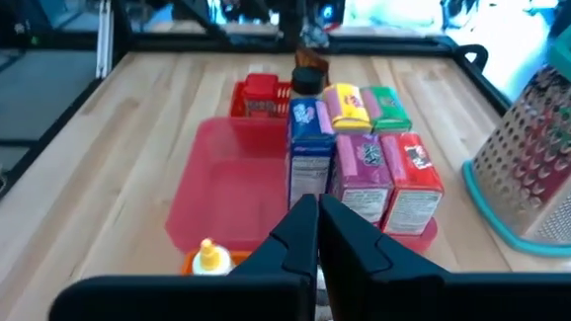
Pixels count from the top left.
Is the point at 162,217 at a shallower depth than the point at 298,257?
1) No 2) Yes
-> 1) No
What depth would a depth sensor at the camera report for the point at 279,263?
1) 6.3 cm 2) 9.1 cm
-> 1) 6.3 cm
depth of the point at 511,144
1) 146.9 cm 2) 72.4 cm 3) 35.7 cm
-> 3) 35.7 cm
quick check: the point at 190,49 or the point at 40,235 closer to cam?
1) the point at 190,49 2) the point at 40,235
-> 2) the point at 40,235
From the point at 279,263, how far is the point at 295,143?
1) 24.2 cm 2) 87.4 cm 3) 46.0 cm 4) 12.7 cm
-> 1) 24.2 cm
